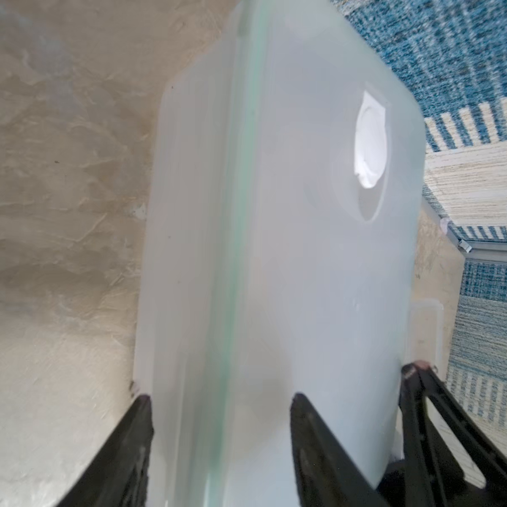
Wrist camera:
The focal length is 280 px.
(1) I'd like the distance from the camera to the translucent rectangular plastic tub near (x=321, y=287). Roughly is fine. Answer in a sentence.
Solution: I'd say 12 cm.
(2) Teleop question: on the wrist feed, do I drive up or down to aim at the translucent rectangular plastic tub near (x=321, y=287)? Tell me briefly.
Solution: Direction: up.
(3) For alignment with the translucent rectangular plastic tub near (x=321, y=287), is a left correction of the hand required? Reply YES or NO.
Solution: NO
